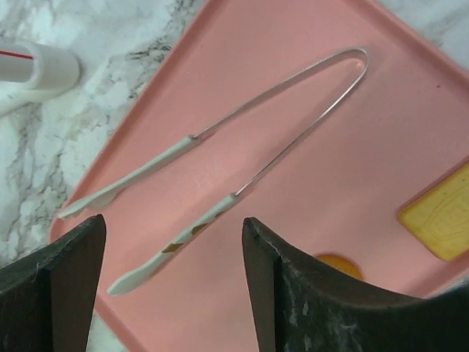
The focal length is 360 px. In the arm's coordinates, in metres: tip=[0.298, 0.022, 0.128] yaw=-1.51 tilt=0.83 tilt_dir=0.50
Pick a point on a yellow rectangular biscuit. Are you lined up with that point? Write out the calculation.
Yellow rectangular biscuit: at (441, 217)
Where the gripper would land if it went straight down: (246, 185)
Offset right in the picture ≈ 0.112 m
Offset up in the picture ≈ -0.012 m
Picture right, in the arm's axes = (cos(yaw), sin(yaw)) = (cos(-1.51), sin(-1.51)) = (0.061, -0.998)
Picture up, in the arm's axes = (-sin(yaw), cos(yaw)) = (0.998, 0.061)
Move = offset right · picture right + offset up · picture up = 0.112 · (0.061, -0.998) + (-0.012) · (0.998, 0.061) = (-0.005, -0.113) m
Goal = tip + move = (0.298, 0.022) + (-0.005, -0.113) = (0.293, -0.091) m
Length of the move = √((-0.005)² + (-0.113)²) = 0.113 m
Lined up (within 0.02 m)? 0.113 ≥ 0.02, so no
